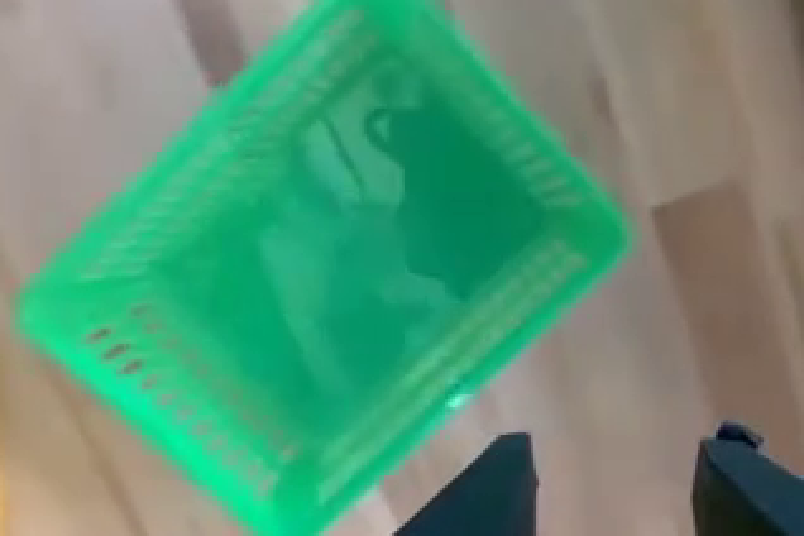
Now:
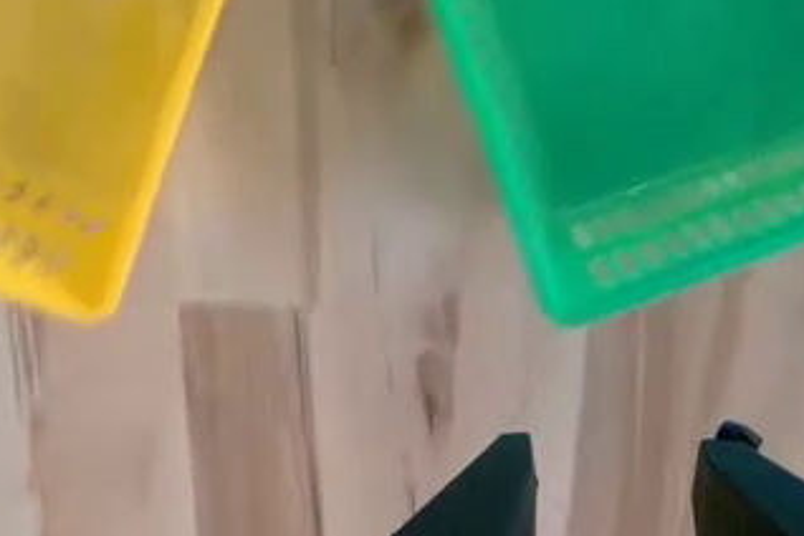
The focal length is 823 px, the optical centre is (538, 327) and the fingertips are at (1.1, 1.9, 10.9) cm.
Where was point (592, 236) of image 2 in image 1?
[339, 447]
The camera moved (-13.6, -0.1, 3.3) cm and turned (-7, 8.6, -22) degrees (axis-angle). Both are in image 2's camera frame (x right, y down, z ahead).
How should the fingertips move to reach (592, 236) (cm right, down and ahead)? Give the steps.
Match in image 1: (339, 447)
Lens distortion: small
With the camera's turn undone = (339, 447) rotated by (7, -8.6, 22) degrees = (193, 240)
Shift in x = 193 - 592 = -399 px
Pixels from centre = 193 - 538 = -345 px
Depth = (focal length * move right - pixels from centre * move ahead) / shift = (823 * (-13.6) - (-345) * 3.3) / (-399) = (-11192.8 - (-1138.5)) / (-399) = -10054.3 / (-399) = 25.2 cm
Right of the camera = (x - centre x) * depth / focal length = (592 - 538) * 25.2 / 823 = 1.7 cm
Down from the camera = (y - centre y) * depth / focal length = (236 - 327) * 25.2 / 823 = -2.8 cm
From the fingertips = (right, down, depth) - fingertips = (1.7, -2.8, 25.2) - (1.1, 1.9, 10.9) = (0.6, -4.7, 14.3) cm
Between the fingers? no
